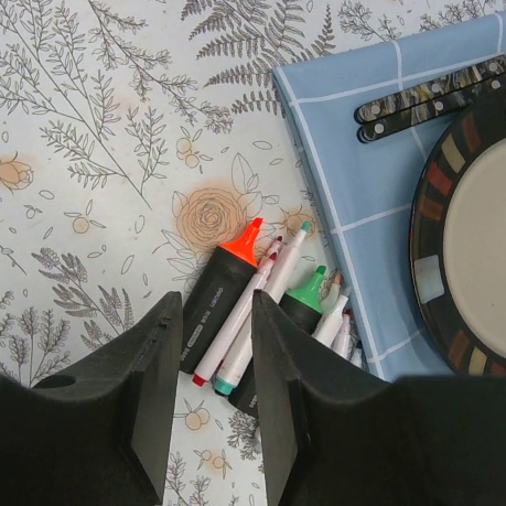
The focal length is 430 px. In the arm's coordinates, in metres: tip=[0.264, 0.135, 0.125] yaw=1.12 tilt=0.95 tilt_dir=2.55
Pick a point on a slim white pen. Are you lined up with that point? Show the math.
Slim white pen: pixel (232, 326)
Spot straight below the gripper: (182, 290)
Gap right in the picture ≈ 0.027 m
Gap up in the picture ≈ -0.020 m
Picture right, in the arm's axes = (cos(yaw), sin(yaw)) = (cos(1.12), sin(1.12)) = (0.436, 0.900)
Picture up, in the arm's axes = (-sin(yaw), cos(yaw)) = (-0.900, 0.436)
Move = gap right × picture right + gap up × picture up = 0.027 × (0.436, 0.900) + (-0.020) × (-0.900, 0.436) = (0.030, 0.016) m
Target = tip + move = (0.264, 0.135) + (0.030, 0.016) = (0.294, 0.151) m
Distance to move = √(0.030² + 0.016²) = 0.034 m
Lined up (within 0.02 m)? 0.034 ≥ 0.02, so no
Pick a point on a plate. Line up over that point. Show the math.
Plate: pixel (491, 236)
Spot straight below the gripper: (182, 290)
Gap right in the picture ≈ 0.205 m
Gap up in the picture ≈ 0.036 m
Picture right, in the arm's axes = (cos(yaw), sin(yaw)) = (cos(1.12), sin(1.12)) = (0.436, 0.900)
Picture up, in the arm's axes = (-sin(yaw), cos(yaw)) = (-0.900, 0.436)
Move = gap right × picture right + gap up × picture up = 0.205 × (0.436, 0.900) + 0.036 × (-0.900, 0.436) = (0.057, 0.200) m
Target = tip + move = (0.264, 0.135) + (0.057, 0.200) = (0.321, 0.335) m
Distance to move = √(0.057² + 0.200²) = 0.208 m
Lined up to begin with (within 0.02 m)? 0.208 ≥ 0.02, so no
